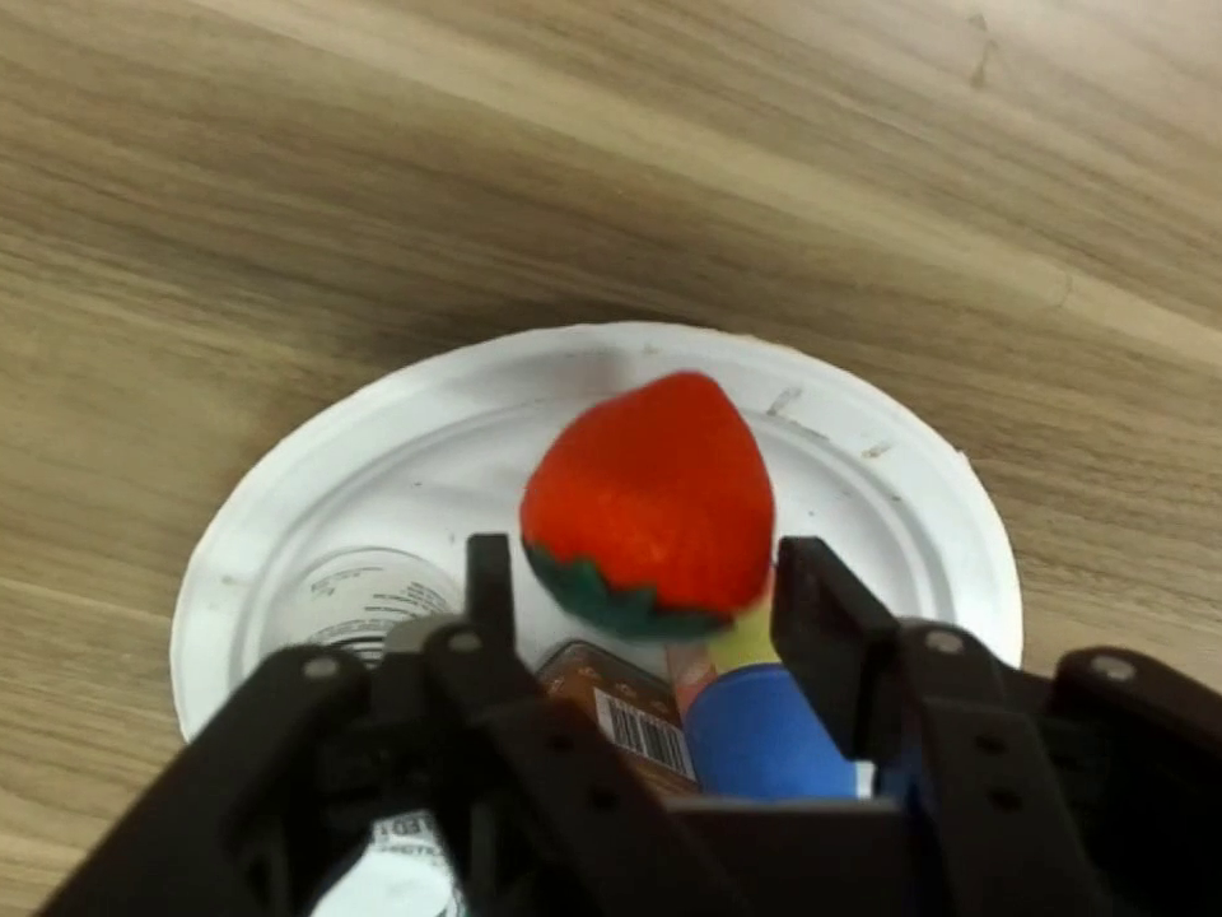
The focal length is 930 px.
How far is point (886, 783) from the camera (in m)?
0.120
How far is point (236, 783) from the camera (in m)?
0.095
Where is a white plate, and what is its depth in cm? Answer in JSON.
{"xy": [397, 475], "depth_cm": 22.5}
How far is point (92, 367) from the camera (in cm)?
21.8
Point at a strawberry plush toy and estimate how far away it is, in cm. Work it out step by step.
Position in the image: (646, 511)
Edge pixels: (532, 567), (766, 473)
Apparent size = sqrt((766 - 532)**2 + (567 - 473)**2) = 252 px
Real size ~ 4.3 cm
Depth = focal length * real size / apparent size = 930 * 4.3 / 252 = 15.9 cm
